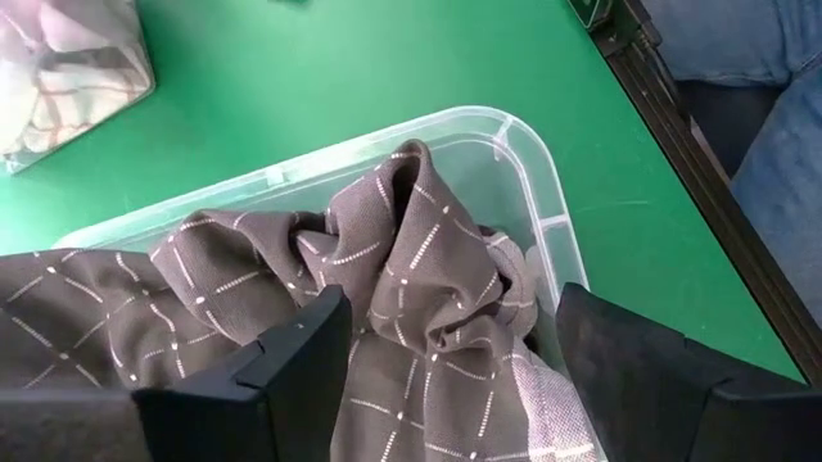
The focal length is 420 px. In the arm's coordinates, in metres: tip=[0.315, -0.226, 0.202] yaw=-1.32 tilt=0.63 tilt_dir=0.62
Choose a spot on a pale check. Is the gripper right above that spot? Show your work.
Pale check: at (424, 268)
Where the gripper would land: (483, 318)
Offset right in the image ~ -0.018 m
Offset up in the image ~ 0.017 m
Image right, in the arm's axes = (cos(yaw), sin(yaw)) = (cos(-1.32), sin(-1.32)) = (0.248, -0.969)
Image up, in the arm's axes = (-sin(yaw), cos(yaw)) = (0.969, 0.248)
Move = offset right * image right + offset up * image up = -0.018 * (0.248, -0.969) + 0.017 * (0.969, 0.248) = (0.012, 0.022) m
New position = tip + move = (0.315, -0.226) + (0.012, 0.022) = (0.327, -0.204) m
Length of the move = sqrt(0.012**2 + 0.022**2) = 0.025 m
Lined up (within 0.02 m)? 0.025 >= 0.02, so no
